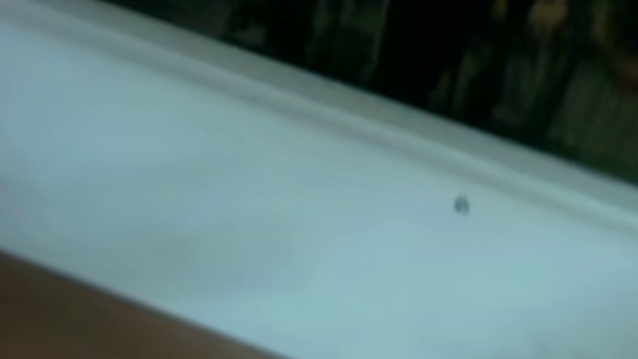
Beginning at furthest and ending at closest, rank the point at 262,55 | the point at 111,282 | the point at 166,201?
the point at 111,282, the point at 166,201, the point at 262,55

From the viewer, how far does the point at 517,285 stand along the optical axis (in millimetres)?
605

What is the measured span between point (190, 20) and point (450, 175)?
12.29 inches

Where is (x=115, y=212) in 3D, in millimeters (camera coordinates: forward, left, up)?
(764, 255, -42)

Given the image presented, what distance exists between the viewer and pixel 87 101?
0.690 metres

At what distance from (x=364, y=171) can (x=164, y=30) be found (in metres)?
0.254

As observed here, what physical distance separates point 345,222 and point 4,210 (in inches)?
19.36

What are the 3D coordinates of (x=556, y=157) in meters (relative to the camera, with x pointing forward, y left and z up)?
(0.548, -0.238, 0.023)

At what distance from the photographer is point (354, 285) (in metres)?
0.686

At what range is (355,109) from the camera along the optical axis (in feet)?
1.900

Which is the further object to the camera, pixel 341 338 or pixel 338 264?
pixel 341 338

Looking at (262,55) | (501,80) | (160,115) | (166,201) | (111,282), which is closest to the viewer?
(501,80)

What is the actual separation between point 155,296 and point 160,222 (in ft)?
0.443

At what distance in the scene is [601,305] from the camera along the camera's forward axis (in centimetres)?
58.0

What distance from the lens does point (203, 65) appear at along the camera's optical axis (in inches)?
24.13

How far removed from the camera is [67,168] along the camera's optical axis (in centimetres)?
75.4

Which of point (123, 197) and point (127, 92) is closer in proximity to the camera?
point (127, 92)

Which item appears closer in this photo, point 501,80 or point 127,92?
point 501,80

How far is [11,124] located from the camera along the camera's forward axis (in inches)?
29.48

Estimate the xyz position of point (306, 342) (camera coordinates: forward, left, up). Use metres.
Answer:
(0.766, 0.015, -0.218)

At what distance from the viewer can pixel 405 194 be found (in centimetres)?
59.9

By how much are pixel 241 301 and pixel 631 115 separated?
524 mm

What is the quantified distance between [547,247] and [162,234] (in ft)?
1.550
